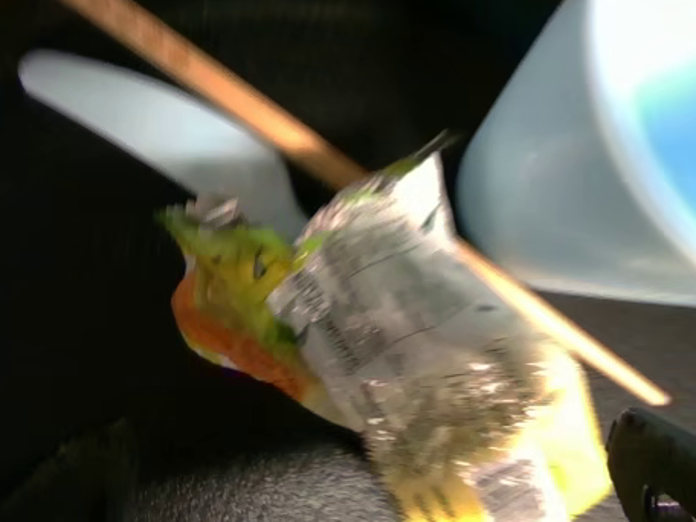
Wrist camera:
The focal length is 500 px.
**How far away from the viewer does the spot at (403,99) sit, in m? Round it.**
0.15 meters

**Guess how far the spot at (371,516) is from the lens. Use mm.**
134 millimeters

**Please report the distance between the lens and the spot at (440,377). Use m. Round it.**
0.11 meters

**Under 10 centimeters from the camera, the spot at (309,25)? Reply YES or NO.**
NO

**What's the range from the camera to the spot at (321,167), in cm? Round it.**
13 centimeters

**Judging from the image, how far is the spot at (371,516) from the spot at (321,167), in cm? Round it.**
9 centimeters

